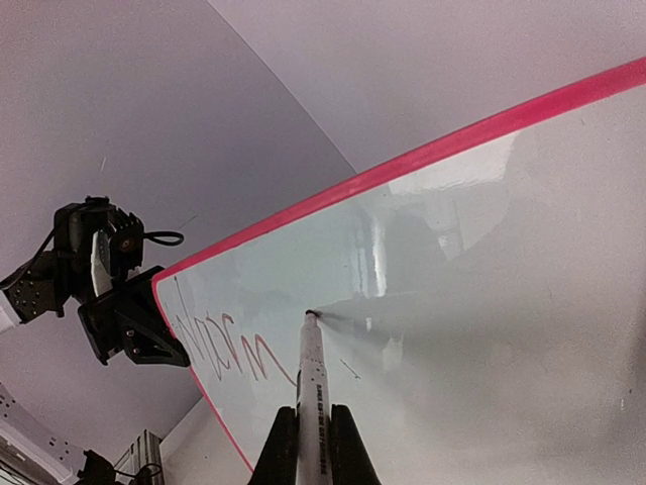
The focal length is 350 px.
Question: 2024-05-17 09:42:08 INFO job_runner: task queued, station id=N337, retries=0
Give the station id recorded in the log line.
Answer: N337

Question: Between the board at pixel [505, 273] and the white marker at pixel [314, 369], what's the distance in metres? Answer in JSON.
Answer: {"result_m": 0.067}

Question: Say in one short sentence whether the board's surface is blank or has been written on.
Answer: The board has been written on.

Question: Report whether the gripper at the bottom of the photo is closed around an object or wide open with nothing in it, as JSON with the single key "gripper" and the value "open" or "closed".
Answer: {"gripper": "closed"}

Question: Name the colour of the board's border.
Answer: Pinkish red

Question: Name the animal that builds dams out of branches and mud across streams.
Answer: The beaver

